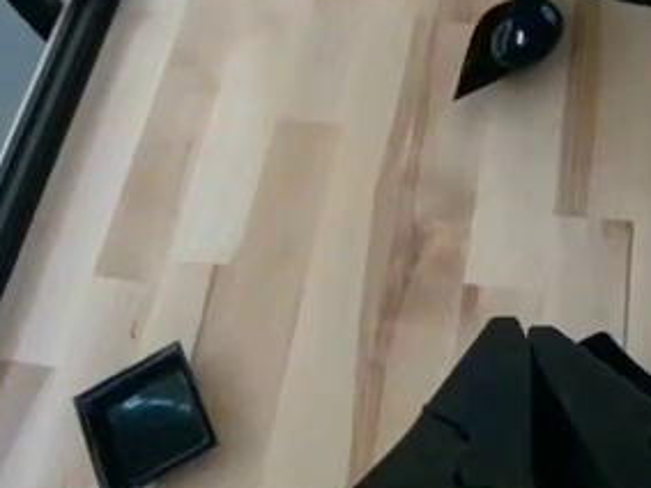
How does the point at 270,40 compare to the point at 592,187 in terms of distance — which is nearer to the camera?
the point at 592,187

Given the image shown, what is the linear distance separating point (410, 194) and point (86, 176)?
208mm

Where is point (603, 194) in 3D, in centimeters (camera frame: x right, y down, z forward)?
(15.3, -2.7, 38.9)

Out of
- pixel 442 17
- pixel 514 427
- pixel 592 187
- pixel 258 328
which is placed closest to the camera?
pixel 514 427

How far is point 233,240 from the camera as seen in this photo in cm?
44.8

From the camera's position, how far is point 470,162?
1.382 ft

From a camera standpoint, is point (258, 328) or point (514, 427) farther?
point (258, 328)

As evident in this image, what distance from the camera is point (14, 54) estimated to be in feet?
5.926

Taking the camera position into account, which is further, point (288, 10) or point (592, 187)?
point (288, 10)

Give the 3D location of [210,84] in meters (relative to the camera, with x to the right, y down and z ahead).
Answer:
(-0.071, -0.103, 0.497)

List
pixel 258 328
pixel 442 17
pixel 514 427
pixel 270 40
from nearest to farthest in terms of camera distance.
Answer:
pixel 514 427 → pixel 258 328 → pixel 442 17 → pixel 270 40

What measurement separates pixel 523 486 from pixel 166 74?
19.01 inches

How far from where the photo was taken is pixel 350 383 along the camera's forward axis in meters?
0.395

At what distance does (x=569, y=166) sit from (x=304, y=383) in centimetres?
18.6

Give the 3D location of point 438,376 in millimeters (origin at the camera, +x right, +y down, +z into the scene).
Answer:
(59, 68, 381)

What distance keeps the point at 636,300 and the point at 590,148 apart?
0.304 ft

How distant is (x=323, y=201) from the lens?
1.444ft

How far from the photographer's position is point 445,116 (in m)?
0.438

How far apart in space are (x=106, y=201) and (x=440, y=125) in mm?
208

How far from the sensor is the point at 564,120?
1.356 ft

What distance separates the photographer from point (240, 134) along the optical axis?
47.5cm

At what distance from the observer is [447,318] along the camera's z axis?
0.391 meters
